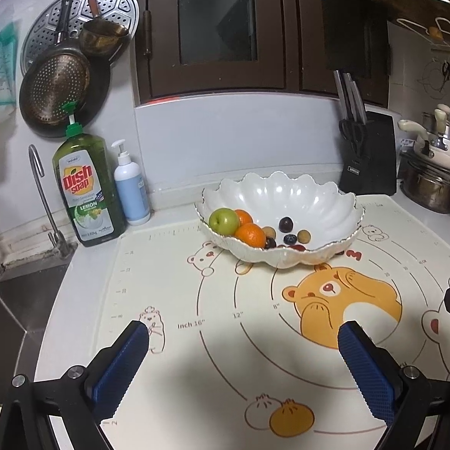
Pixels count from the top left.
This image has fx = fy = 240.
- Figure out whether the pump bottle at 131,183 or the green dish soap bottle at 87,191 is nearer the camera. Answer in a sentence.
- Comparing how far the green dish soap bottle at 87,191 and the pump bottle at 131,183 are from the camera, the nearer is the green dish soap bottle.
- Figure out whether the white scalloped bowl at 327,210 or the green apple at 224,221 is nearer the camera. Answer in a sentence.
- Comparing how far the green apple at 224,221 and the white scalloped bowl at 327,210 are from the camera, the nearer is the green apple.
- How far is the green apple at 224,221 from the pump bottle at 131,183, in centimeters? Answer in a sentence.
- Between the green apple at 224,221 and the pump bottle at 131,183, the distance is 23.0 centimeters.
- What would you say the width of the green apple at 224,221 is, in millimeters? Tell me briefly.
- In reality, the green apple at 224,221 is 44 millimeters wide.
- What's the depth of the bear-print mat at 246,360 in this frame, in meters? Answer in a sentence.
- The distance from the camera to the bear-print mat at 246,360 is 0.236 meters.
